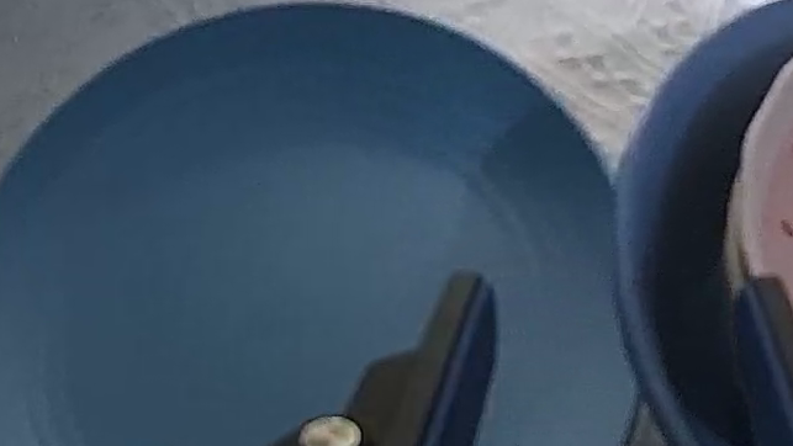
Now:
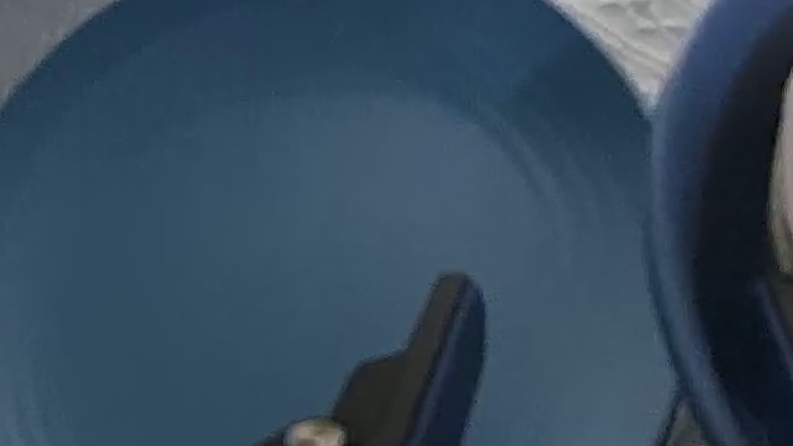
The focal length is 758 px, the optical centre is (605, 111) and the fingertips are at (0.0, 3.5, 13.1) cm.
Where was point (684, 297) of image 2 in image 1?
[645, 321]
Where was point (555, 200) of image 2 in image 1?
[523, 240]
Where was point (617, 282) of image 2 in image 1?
[580, 310]
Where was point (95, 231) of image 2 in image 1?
[102, 271]
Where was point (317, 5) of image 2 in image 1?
[304, 64]
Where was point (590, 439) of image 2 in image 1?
out of view
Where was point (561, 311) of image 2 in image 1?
[530, 338]
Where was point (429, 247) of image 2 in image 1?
[411, 283]
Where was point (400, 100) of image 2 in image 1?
[381, 153]
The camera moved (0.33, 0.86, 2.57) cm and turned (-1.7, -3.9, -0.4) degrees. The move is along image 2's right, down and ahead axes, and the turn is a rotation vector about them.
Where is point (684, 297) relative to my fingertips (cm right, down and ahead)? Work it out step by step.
Same point in image 1: (645, 321)
Lens distortion: too large to triangulate
Estimated depth ~ 10.8 cm
Right of the camera = (x - centre x) * depth / focal length = (684 - 605) * 10.8 / 758 = 1.1 cm
Down from the camera = (y - centre y) * depth / focal length = (297 - 111) * 10.8 / 758 = 2.7 cm
Offset = (right, down, depth) - fingertips = (1.1, 2.7, 10.8) - (0.0, 3.5, 13.1) = (1.1, -0.8, -2.3) cm
Would closing now pinch that exact spot? maybe
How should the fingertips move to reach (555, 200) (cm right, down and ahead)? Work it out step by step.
Same point in image 1: (523, 240)
Lens distortion: small
With the camera's turn undone = (523, 240) rotated by (1.7, 3.9, 0.4) degrees = (574, 216)
Shift in x = 574 - 555 = 19 px
Pixels from centre = 574 - 605 = -31 px
Depth = (focal length * move right - pixels from centre * move ahead) / shift = (758 * 0.33 - (-31) * 2.57) / 19 = (250.14 - (-79.67)) / 19 = 329.81 / 19 = 17.4 cm
Right of the camera = (x - centre x) * depth / focal length = (555 - 605) * 17.4 / 758 = -1.1 cm
Down from the camera = (y - centre y) * depth / focal length = (200 - 111) * 17.4 / 758 = 2.0 cm
Offset = (right, down, depth) - fingertips = (-1.1, 2.0, 17.4) - (0.0, 3.5, 13.1) = (-1.1, -1.5, 4.3) cm
Would closing now pinch that exact spot? no
